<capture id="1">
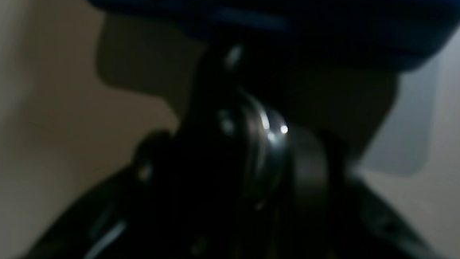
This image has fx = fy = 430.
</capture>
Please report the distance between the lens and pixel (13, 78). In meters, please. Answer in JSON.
{"answer_m": 0.135}
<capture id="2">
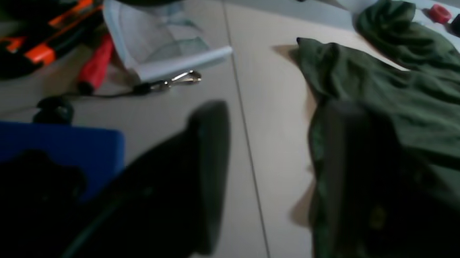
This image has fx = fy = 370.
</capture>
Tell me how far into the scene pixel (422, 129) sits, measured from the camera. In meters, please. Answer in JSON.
{"answer_m": 0.451}
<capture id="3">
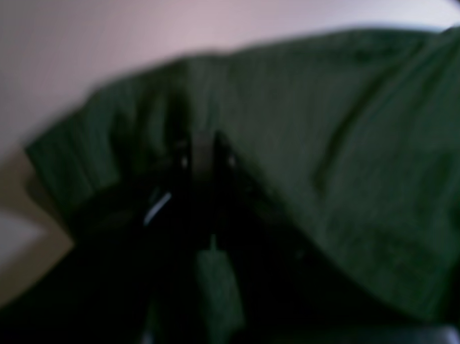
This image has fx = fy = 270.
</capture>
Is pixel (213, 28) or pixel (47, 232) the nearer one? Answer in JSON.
{"answer": "pixel (47, 232)"}
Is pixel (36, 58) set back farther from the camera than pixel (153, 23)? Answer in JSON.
{"answer": false}
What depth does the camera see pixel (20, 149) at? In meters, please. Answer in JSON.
{"answer_m": 0.110}
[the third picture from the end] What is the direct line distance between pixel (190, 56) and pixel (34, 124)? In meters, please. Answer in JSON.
{"answer_m": 0.050}
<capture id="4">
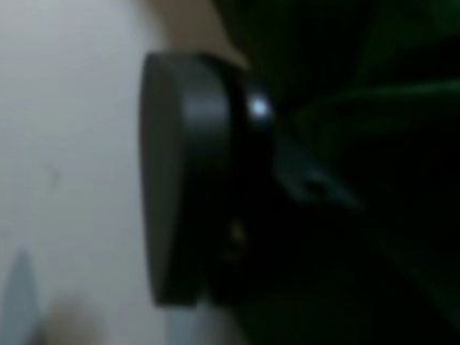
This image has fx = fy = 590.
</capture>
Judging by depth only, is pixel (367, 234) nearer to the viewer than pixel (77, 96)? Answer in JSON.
{"answer": true}
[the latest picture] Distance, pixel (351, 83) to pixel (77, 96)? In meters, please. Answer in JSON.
{"answer_m": 0.060}
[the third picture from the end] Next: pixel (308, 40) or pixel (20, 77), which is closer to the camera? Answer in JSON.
{"answer": "pixel (20, 77)"}
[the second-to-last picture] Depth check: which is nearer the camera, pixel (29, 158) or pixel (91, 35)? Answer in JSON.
{"answer": "pixel (29, 158)"}
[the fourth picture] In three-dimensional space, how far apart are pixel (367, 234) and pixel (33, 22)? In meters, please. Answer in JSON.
{"answer_m": 0.094}
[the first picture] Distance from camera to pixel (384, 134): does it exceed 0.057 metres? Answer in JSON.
{"answer": true}
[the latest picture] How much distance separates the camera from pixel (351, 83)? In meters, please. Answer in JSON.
{"answer_m": 0.136}
